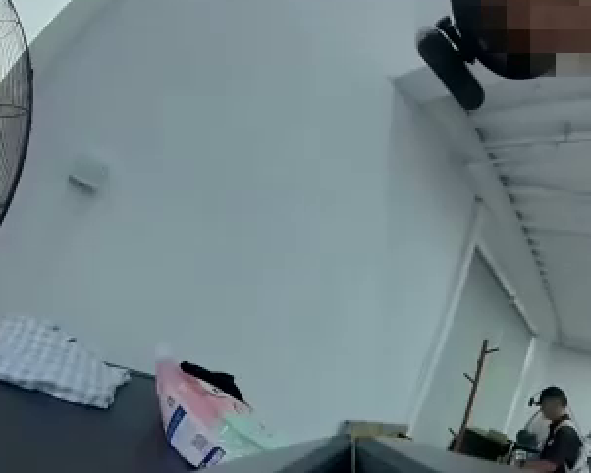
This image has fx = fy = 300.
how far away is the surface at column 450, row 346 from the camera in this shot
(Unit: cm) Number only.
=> 267.1
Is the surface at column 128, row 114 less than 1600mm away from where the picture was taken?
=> yes
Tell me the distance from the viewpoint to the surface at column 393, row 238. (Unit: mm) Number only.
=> 1961
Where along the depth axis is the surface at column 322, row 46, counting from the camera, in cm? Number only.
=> 160.7
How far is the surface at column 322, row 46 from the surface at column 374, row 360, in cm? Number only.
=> 203.3
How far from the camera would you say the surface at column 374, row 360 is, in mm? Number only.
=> 1899
